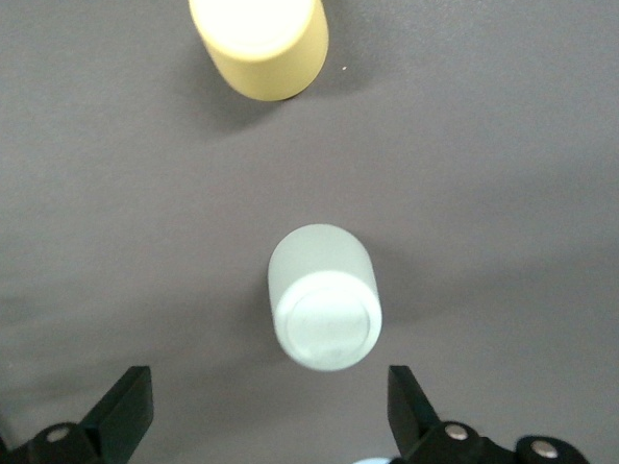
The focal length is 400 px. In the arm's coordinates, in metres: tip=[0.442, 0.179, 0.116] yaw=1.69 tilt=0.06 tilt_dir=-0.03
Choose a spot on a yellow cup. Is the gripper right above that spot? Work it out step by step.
Yellow cup: at (266, 35)
Going straight down, the gripper lands at: (268, 329)
Offset right in the picture: about 0.003 m
Offset up in the picture: about 0.146 m
Picture right, in the arm's axes = (cos(yaw), sin(yaw)) = (cos(1.69), sin(1.69)) = (-0.119, 0.993)
Picture up, in the arm's axes = (-sin(yaw), cos(yaw)) = (-0.993, -0.119)
Move = offset right * picture right + offset up * picture up = 0.003 * (-0.119, 0.993) + 0.146 * (-0.993, -0.119) = (-0.145, -0.014) m
New position = tip + move = (0.442, 0.179) + (-0.145, -0.014) = (0.297, 0.165) m
Length of the move = sqrt((-0.145)^2 + (-0.014)^2) = 0.146 m
Lined up (within 0.02 m)? 0.146 >= 0.02, so no
